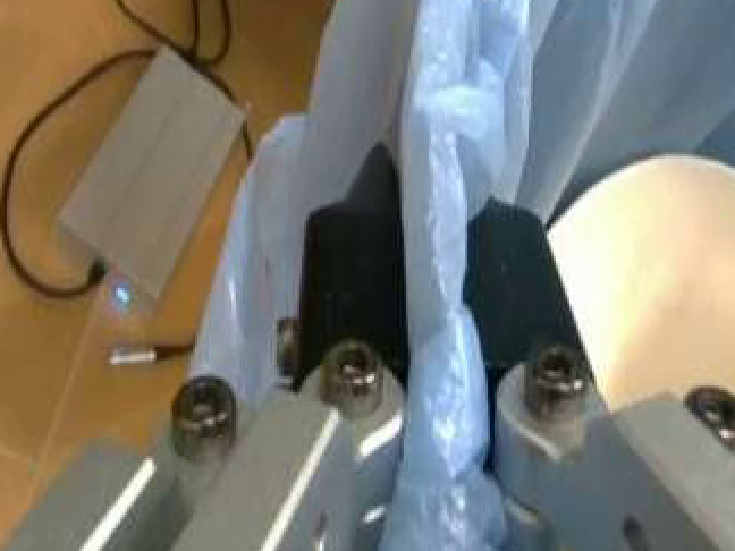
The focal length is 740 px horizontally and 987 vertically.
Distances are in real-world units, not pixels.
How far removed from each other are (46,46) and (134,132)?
155 mm

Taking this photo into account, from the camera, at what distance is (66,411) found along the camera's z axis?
31.20 inches

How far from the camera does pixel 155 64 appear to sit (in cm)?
93.7

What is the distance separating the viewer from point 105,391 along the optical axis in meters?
0.82

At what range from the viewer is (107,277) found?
2.809 ft

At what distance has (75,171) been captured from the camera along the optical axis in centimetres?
88.3

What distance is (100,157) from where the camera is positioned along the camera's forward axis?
2.810ft

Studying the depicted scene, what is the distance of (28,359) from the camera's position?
2.586 ft

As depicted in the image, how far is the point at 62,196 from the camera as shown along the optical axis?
864 mm

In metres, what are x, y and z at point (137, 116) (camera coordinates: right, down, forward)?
(-0.286, -0.149, 0.899)

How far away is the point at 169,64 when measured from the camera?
94.7 centimetres

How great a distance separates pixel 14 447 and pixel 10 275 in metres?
0.14

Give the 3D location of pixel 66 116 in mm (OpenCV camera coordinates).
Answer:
(-375, -149, 899)

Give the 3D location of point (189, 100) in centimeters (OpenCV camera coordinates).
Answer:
(-23.3, -17.2, 94.7)
